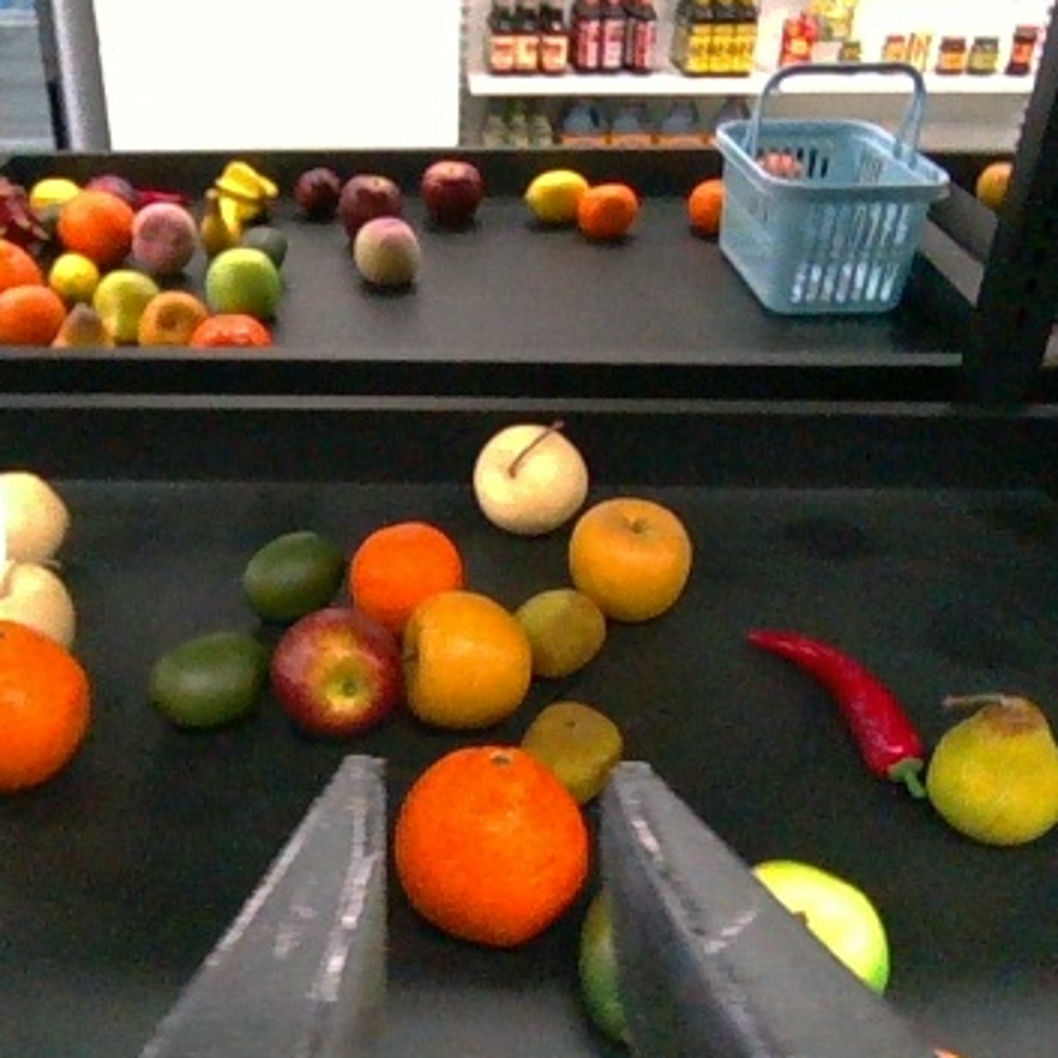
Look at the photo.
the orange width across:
0.098 meters
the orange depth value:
0.573 meters
